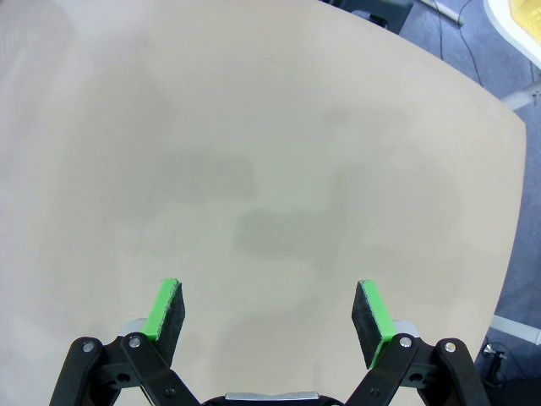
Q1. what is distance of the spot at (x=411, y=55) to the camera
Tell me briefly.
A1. Roughly 11.1 inches.

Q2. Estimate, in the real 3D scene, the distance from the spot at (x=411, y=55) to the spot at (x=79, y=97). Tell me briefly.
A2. About 13.8 inches, straight-line.

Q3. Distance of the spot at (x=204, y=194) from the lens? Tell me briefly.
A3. The spot at (x=204, y=194) sits about 10.0 inches away.

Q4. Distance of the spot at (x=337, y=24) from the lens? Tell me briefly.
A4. Somewhere near 10.8 inches.

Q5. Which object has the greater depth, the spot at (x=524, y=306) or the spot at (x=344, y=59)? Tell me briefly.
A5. The spot at (x=524, y=306).

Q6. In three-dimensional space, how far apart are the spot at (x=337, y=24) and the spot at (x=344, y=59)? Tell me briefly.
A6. Around 1.8 inches.

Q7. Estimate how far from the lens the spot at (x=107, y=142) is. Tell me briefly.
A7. I'd estimate 9.8 inches.

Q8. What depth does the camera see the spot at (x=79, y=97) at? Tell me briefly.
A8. Somewhere near 9.8 inches.

